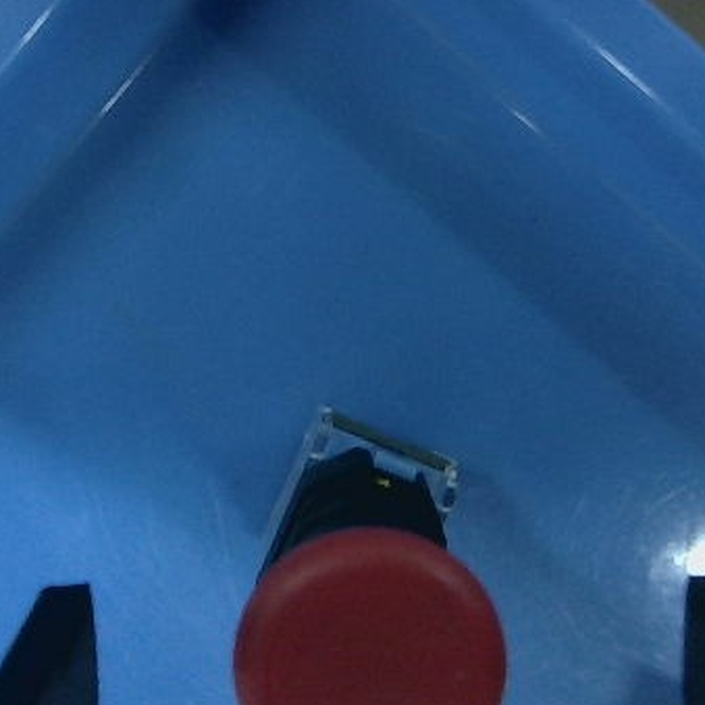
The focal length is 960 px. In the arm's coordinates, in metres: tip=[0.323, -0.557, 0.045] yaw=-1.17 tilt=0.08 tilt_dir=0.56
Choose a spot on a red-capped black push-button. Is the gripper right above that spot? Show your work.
Red-capped black push-button: at (371, 643)
Where the gripper would land: (382, 601)
Offset right in the image ≈ -0.003 m
Offset up in the image ≈ 0.002 m
Image right, in the arm's axes = (cos(yaw), sin(yaw)) = (cos(-1.17), sin(-1.17)) = (0.390, -0.921)
Image up, in the arm's axes = (-sin(yaw), cos(yaw)) = (0.921, 0.390)
Move = offset right × image right + offset up × image up = -0.003 × (0.390, -0.921) + 0.002 × (0.921, 0.390) = (0.001, 0.004) m
New position = tip + move = (0.323, -0.557) + (0.001, 0.004) = (0.324, -0.553) m
Distance to move = √(0.001² + 0.004²) = 0.004 m
Lined up (within 0.02 m)? 0.004 < 0.02, so yes
